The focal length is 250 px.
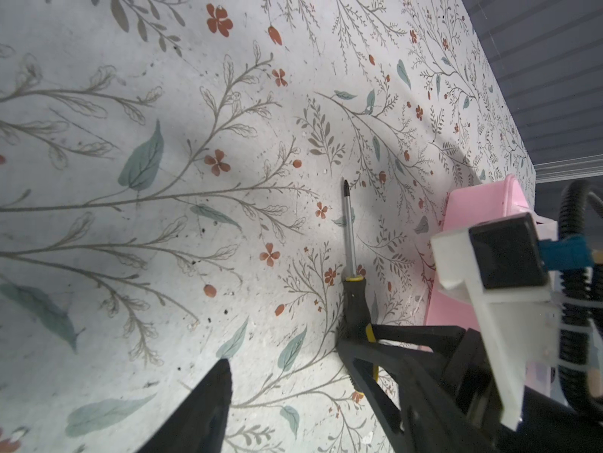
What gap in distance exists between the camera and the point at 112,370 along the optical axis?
12.1 centimetres

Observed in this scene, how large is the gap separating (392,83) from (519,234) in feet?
0.691

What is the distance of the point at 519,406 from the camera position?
0.382ft

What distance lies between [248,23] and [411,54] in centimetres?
21.1

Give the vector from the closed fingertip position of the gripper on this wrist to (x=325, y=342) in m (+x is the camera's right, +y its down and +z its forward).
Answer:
(0.015, 0.034, 0.104)

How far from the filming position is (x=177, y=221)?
0.455 ft

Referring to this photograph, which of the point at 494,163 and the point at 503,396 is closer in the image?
the point at 503,396

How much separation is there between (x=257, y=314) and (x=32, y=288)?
0.337ft

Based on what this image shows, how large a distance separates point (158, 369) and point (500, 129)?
640 mm

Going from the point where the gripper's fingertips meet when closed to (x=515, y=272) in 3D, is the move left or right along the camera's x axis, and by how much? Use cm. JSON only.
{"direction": "right", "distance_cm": 9.3}

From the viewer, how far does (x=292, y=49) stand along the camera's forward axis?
186 mm

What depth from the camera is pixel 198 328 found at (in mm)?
144

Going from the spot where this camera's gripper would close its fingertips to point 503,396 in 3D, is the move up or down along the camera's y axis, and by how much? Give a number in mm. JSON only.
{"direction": "down", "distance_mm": 26}

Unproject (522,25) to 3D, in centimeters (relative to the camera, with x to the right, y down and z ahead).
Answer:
(38.9, -33.1, 42.6)

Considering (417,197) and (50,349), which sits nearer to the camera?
(50,349)

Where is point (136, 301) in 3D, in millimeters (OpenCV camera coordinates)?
(-79, 34, 127)

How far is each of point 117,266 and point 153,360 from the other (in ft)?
0.155

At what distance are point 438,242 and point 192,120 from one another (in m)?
0.148

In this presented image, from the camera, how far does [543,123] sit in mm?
584

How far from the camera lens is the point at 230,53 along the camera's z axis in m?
0.158

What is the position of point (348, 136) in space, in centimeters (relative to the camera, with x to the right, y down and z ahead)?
(4.2, -7.3, 22.0)

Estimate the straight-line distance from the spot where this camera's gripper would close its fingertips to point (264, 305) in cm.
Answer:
7.9

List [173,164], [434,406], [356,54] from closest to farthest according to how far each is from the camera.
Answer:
1. [434,406]
2. [173,164]
3. [356,54]

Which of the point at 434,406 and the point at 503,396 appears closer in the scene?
the point at 434,406

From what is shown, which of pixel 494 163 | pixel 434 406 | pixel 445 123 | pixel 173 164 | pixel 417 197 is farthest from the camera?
pixel 494 163

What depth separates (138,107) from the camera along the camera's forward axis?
12.9 centimetres

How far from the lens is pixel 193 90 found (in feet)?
0.476
